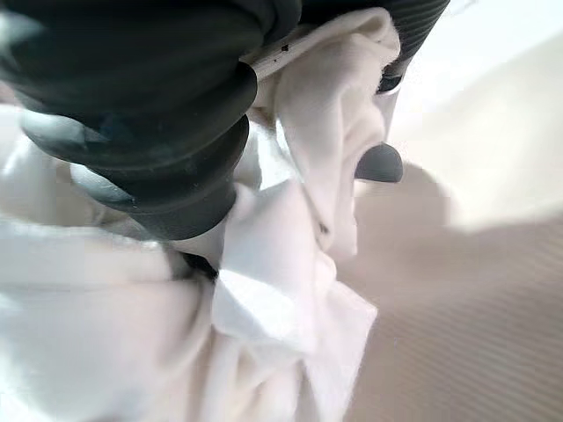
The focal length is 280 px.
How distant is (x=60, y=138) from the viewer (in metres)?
0.05

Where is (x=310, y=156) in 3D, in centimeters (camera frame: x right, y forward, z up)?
(1.2, 7.9, 1.9)

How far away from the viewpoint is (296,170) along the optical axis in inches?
3.10

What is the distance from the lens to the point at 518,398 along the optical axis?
0.11 m

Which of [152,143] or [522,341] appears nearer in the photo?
[152,143]

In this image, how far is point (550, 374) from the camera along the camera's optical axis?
8.5 cm

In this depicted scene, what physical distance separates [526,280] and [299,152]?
8.4 centimetres

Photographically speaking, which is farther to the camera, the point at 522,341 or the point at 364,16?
the point at 522,341

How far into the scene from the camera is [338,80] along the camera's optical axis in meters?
0.08

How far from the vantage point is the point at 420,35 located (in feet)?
0.29

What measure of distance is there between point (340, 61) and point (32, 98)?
0.231 feet

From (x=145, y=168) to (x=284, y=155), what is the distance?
39 millimetres

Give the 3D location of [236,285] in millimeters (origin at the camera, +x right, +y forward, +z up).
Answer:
(-8, 66, -15)

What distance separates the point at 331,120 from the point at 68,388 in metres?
0.10

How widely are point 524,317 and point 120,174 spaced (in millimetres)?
161

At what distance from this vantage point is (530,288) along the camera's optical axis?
3.48 inches

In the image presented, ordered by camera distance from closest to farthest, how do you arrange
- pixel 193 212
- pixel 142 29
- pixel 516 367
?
pixel 142 29 < pixel 193 212 < pixel 516 367

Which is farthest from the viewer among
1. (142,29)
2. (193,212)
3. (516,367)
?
(516,367)

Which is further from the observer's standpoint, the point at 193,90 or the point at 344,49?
the point at 344,49

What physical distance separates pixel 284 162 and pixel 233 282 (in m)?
0.04

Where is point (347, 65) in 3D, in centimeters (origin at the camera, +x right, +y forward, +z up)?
(2.1, 7.5, 4.3)

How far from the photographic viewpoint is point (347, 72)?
76mm

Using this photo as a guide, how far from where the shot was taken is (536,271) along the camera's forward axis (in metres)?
0.09
